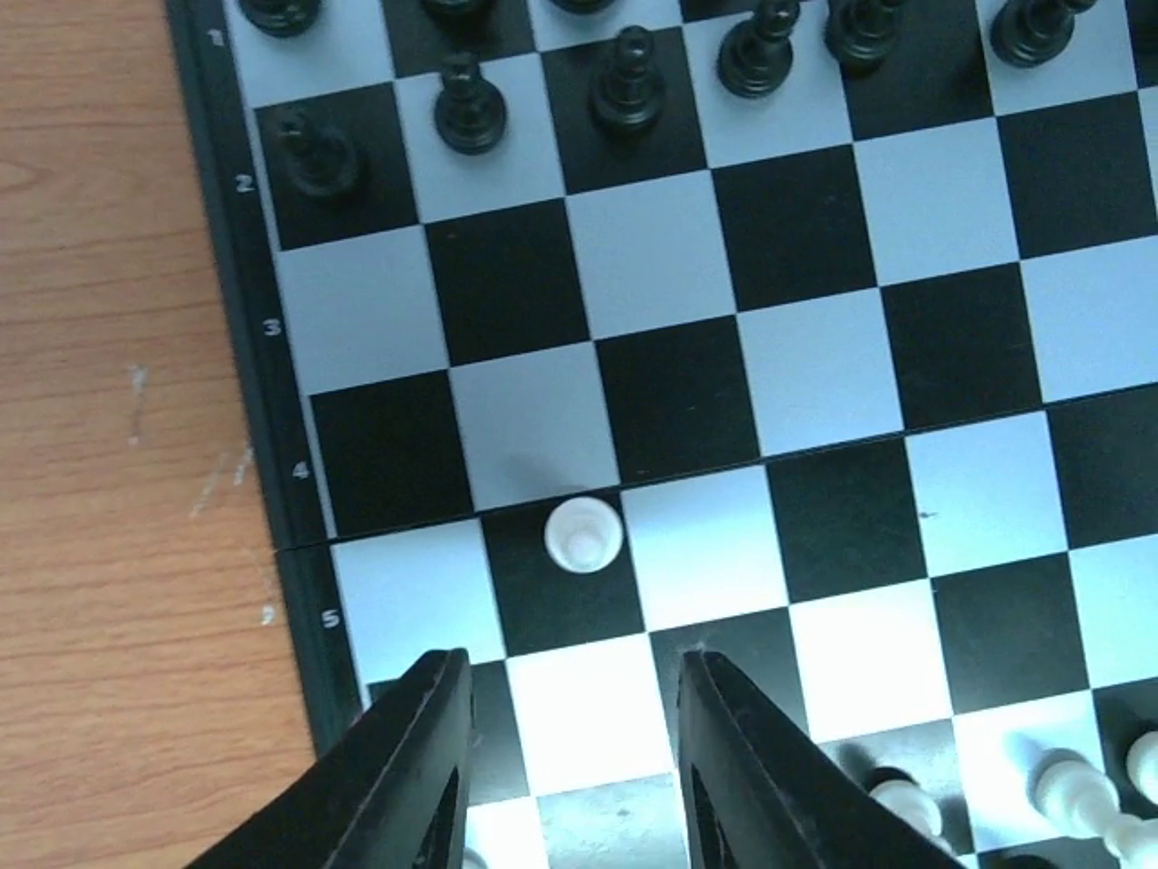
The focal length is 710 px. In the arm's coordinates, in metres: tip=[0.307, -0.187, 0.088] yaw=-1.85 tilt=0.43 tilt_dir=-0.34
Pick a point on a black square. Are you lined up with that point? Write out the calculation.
Black square: at (789, 209)
Spot straight below the gripper: (570, 594)
Error right in the image ≈ 0.047 m
Error up in the image ≈ 0.083 m
Image right, in the arm's axes = (cos(yaw), sin(yaw)) = (cos(-1.85), sin(-1.85)) = (-0.276, -0.961)
Image up, in the arm's axes = (-sin(yaw), cos(yaw)) = (0.961, -0.276)
Move = error right × image right + error up × image up = 0.047 × (-0.276, -0.961) + 0.083 × (0.961, -0.276) = (0.067, -0.068) m
Goal = tip + move = (0.307, -0.187) + (0.067, -0.068) = (0.374, -0.255) m
Distance to move = √(0.067² + (-0.068)²) = 0.095 m
Lined up (within 0.02 m)? 0.095 ≥ 0.02, so no
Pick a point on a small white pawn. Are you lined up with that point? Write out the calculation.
Small white pawn: at (585, 529)
Spot straight below the gripper: (570, 594)
Error right in the image ≈ 0.003 m
Error up in the image ≈ 0.015 m
Image right, in the arm's axes = (cos(yaw), sin(yaw)) = (cos(-1.85), sin(-1.85)) = (-0.276, -0.961)
Image up, in the arm's axes = (-sin(yaw), cos(yaw)) = (0.961, -0.276)
Move = error right × image right + error up × image up = 0.003 × (-0.276, -0.961) + 0.015 × (0.961, -0.276) = (0.014, -0.007) m
Goal = tip + move = (0.307, -0.187) + (0.014, -0.007) = (0.321, -0.194) m
Distance to move = √(0.014² + (-0.007)²) = 0.016 m
Lined up (within 0.02 m)? 0.016 < 0.02, so yes
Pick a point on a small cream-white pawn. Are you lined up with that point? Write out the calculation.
Small cream-white pawn: at (1075, 795)
Spot straight below the gripper: (570, 594)
Error right in the image ≈ 0.107 m
Error up in the image ≈ -0.043 m
Image right, in the arm's axes = (cos(yaw), sin(yaw)) = (cos(-1.85), sin(-1.85)) = (-0.276, -0.961)
Image up, in the arm's axes = (-sin(yaw), cos(yaw)) = (0.961, -0.276)
Move = error right × image right + error up × image up = 0.107 × (-0.276, -0.961) + (-0.043) × (0.961, -0.276) = (-0.071, -0.091) m
Goal = tip + move = (0.307, -0.187) + (-0.071, -0.091) = (0.236, -0.278) m
Distance to move = √((-0.071)² + (-0.091)²) = 0.115 m
Lined up (within 0.02 m)? 0.115 ≥ 0.02, so no
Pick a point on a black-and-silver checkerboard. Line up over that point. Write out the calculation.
Black-and-silver checkerboard: at (829, 324)
Spot straight below the gripper: (570, 594)
Error right in the image ≈ 0.056 m
Error up in the image ≈ 0.059 m
Image right, in the arm's axes = (cos(yaw), sin(yaw)) = (cos(-1.85), sin(-1.85)) = (-0.276, -0.961)
Image up, in the arm's axes = (-sin(yaw), cos(yaw)) = (0.961, -0.276)
Move = error right × image right + error up × image up = 0.056 × (-0.276, -0.961) + 0.059 × (0.961, -0.276) = (0.041, -0.070) m
Goal = tip + move = (0.307, -0.187) + (0.041, -0.070) = (0.348, -0.257) m
Distance to move = √(0.041² + (-0.070)²) = 0.081 m
Lined up before moving (within 0.02 m)? 0.081 ≥ 0.02, so no
